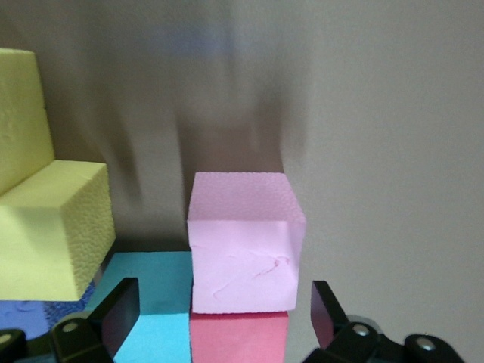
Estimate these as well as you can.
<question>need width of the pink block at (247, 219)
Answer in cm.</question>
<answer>That'd be about 5.6 centimeters.</answer>
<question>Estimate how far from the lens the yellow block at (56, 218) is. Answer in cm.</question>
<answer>13.6 centimeters from the camera.</answer>
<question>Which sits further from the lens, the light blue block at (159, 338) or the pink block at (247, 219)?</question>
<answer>The more distant is the light blue block.</answer>
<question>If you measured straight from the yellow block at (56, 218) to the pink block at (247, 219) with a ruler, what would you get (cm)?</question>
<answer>I'd say 9.0 centimeters.</answer>
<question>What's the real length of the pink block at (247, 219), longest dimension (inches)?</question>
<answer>Best guess, 3.3 inches.</answer>
